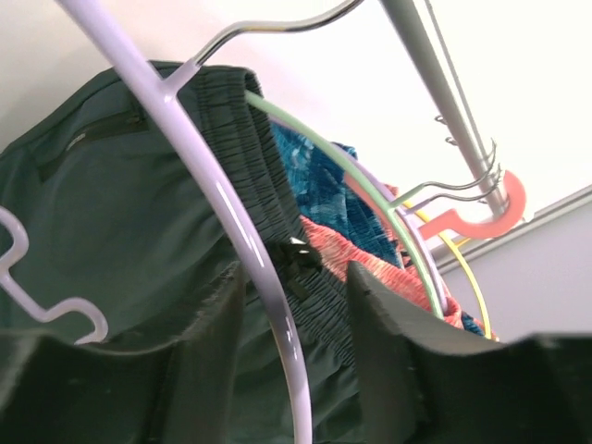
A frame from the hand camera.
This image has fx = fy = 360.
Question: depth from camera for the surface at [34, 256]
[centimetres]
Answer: Roughly 30.2 cm

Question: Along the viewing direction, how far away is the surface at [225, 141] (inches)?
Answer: Roughly 10.1 in

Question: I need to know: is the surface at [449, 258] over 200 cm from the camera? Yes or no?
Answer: No

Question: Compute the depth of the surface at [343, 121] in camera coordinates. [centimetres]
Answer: Roughly 49.5 cm

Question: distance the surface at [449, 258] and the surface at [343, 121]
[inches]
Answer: Roughly 22.2 in

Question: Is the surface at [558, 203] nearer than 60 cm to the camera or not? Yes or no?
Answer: No

